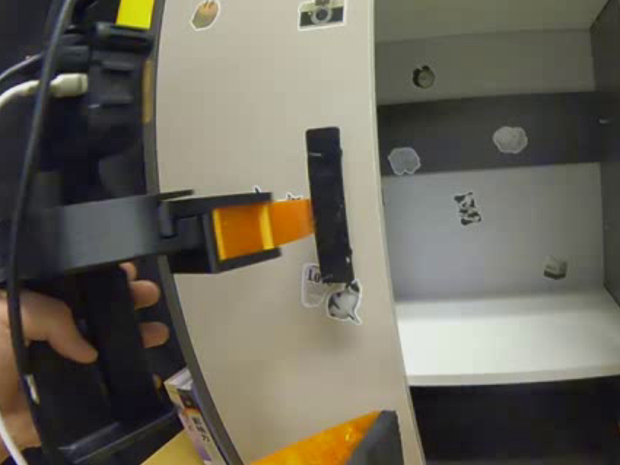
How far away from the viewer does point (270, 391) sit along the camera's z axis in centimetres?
46.9

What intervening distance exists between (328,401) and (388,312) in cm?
14.3

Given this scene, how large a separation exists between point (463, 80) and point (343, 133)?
340 mm

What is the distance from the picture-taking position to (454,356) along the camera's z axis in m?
0.454

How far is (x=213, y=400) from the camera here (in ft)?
1.563

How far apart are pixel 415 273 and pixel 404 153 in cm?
20.6

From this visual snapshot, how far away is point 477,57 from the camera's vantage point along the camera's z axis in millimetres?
607

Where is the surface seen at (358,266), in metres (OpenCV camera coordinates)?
(0.041, 0.033, 0.405)

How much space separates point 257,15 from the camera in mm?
407

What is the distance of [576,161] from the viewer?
1.880 ft

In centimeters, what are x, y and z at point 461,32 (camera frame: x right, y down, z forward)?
(19.8, -33.0, 59.5)

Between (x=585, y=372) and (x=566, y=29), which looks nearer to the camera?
(x=585, y=372)

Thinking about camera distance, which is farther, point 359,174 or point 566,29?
point 566,29

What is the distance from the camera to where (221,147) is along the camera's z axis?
1.428ft

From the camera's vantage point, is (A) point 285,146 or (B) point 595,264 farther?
(B) point 595,264

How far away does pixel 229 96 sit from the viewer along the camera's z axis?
428mm

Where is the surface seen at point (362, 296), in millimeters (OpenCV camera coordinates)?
(45, 64, 412)

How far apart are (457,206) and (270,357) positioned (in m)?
0.374

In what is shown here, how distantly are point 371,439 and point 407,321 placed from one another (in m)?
0.470

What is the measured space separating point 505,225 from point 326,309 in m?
0.348

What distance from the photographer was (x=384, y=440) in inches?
5.51
